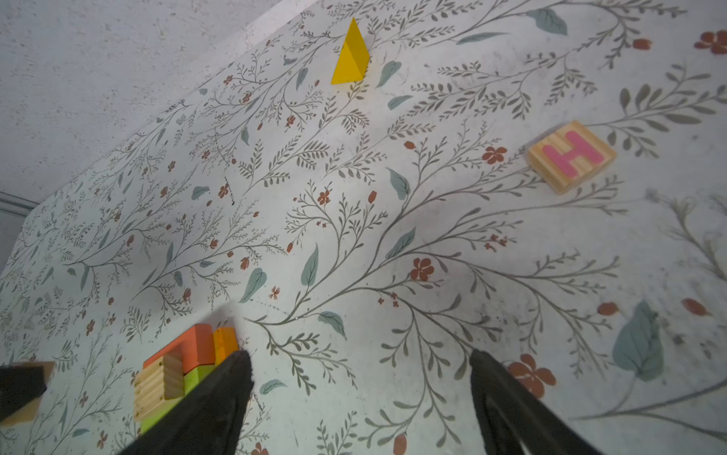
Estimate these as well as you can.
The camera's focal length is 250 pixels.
If the red block at pixel <193, 343> tows the yellow block at pixel <352, 63> behind it, which way is the pair heading in the image, right or left?
Options: left | right
left
Suppose I rotate this shot 90° counterclockwise to make it portrait. Will the yellow block at pixel <352, 63> sit higher or lower in the frame than the red block at pixel <193, 343>?
Options: higher | lower
higher
For a person standing where the camera is and facing the same way, which hand, right or left, is farther from the lime-green block at pixel <198, 370>?
Options: left | right
right
